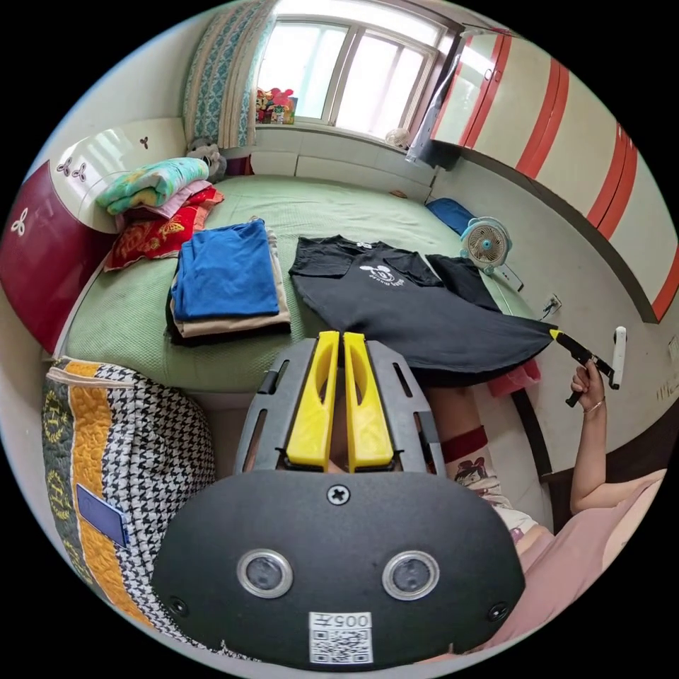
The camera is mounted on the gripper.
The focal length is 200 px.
In terms of distance from the camera, by what margin does the surface at column 443, row 177 exceed the surface at column 269, row 306, in inches? No need to be exact. Approximately 39 inches.
how far apart the surface at column 424, row 264 and the surface at column 269, row 306
Measure in inches. No need to be exact. Just about 27 inches.
Measure the surface at column 232, row 297 to the surface at column 327, row 243, straight line. Measure in inches. No need to be exact. approx 19 inches
Is the surface at column 232, row 297 further away from the camera than the surface at column 327, row 243? No.
Estimate the real-world distance between the surface at column 208, row 245 and the surface at column 443, row 177. Measure in inches. No need to be exact. ~89 inches
The surface at column 208, row 245 vs the surface at column 424, row 264, which is nearer the lens? The surface at column 208, row 245 is the nearer one.
Estimate how far from the lens the surface at column 439, row 233 is. Measure in inches. No need to be exact. Depth: 47 inches.
